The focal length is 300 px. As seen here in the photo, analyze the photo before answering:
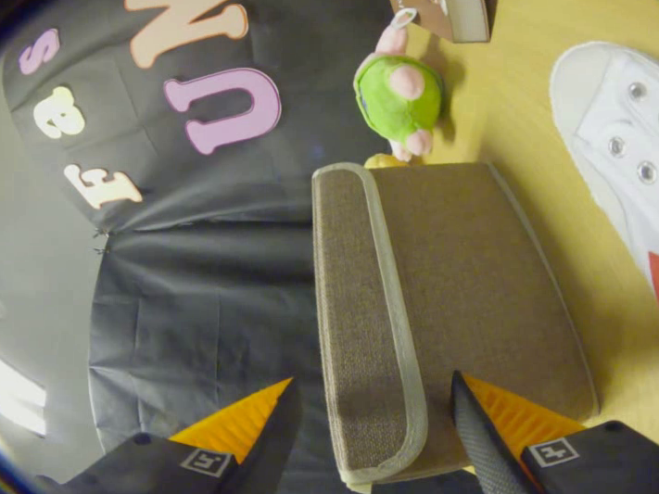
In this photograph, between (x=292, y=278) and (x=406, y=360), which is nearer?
(x=406, y=360)

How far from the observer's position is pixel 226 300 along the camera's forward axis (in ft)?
3.342

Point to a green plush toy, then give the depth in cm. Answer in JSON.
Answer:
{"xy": [398, 95], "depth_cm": 31.6}

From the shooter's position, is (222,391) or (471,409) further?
(222,391)

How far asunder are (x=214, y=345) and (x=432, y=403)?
96.5 cm

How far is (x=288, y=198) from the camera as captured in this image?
3.682ft

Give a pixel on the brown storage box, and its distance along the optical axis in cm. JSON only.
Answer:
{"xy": [444, 309], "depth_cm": 17.2}

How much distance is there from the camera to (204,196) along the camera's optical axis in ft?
3.665

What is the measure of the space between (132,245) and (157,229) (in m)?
0.172

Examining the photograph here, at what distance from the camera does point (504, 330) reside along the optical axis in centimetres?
15.9

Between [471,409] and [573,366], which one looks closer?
[471,409]

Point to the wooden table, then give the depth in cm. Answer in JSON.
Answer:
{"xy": [518, 86], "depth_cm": 19.4}

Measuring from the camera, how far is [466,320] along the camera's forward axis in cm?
16.6

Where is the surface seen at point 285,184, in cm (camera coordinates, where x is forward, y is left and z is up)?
(106.1, 15.9, 25.3)

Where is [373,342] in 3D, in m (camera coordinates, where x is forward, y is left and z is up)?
(0.159, -0.024, -0.061)

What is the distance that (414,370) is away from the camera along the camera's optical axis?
145 mm

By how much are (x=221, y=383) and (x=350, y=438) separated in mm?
920

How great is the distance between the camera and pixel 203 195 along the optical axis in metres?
1.108

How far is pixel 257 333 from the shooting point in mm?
943

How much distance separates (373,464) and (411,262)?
0.144 meters
